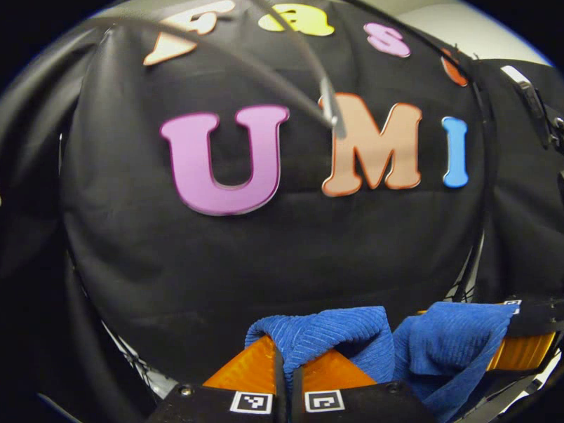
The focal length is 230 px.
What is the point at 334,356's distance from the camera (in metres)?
0.094

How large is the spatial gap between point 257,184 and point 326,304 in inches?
17.32

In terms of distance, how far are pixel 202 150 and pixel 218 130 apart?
6.2 cm

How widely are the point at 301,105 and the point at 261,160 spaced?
182 millimetres

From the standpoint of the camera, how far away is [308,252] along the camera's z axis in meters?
0.562

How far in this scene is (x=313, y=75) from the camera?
470 millimetres

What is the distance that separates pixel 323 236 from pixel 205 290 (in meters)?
0.342

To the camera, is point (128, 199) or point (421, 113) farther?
point (421, 113)

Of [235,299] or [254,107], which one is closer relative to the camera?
[254,107]

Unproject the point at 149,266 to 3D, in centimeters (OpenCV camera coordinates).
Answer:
(-33.4, 14.6, 47.5)

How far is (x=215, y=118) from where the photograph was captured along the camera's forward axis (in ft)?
1.492

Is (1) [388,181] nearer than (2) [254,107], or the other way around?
(2) [254,107]

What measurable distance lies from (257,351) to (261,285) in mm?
471

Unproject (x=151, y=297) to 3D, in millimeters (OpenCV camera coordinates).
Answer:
(-353, 249, 484)

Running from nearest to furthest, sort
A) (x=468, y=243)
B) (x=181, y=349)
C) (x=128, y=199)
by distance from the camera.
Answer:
(x=128, y=199), (x=181, y=349), (x=468, y=243)

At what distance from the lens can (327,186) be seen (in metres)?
0.531

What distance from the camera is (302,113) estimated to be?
0.489 metres

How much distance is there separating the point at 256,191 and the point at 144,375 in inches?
36.56

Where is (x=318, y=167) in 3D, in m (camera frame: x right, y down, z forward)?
(0.086, -0.122, 0.525)

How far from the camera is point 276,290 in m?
0.562

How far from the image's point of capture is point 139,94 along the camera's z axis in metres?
0.396

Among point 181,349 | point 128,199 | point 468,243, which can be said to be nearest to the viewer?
point 128,199

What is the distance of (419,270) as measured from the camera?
1.960 feet
